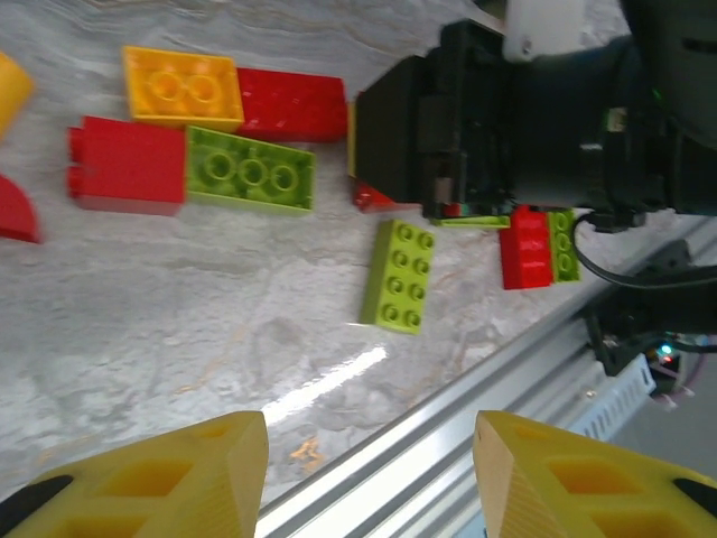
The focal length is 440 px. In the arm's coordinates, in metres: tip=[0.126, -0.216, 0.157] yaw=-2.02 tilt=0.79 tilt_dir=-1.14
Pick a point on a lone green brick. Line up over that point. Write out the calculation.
Lone green brick: at (400, 275)
Spot straight below the gripper: (209, 375)
Error right in the image ~ 0.101 m
Error up in the image ~ 0.054 m
Image right, in the arm's axes = (cos(yaw), sin(yaw)) = (cos(-2.02), sin(-2.02)) = (-0.434, -0.901)
Image up, in the arm's axes = (-sin(yaw), cos(yaw)) = (0.901, -0.434)
Move = error right * image right + error up * image up = 0.101 * (-0.434, -0.901) + 0.054 * (0.901, -0.434) = (0.005, -0.114) m
Target = tip + move = (0.126, -0.216) + (0.005, -0.114) = (0.131, -0.330) m
Length of the move = sqrt(0.005**2 + (-0.114)**2) = 0.114 m
Lined up before moving (within 0.02 m)? 0.114 >= 0.02, so no
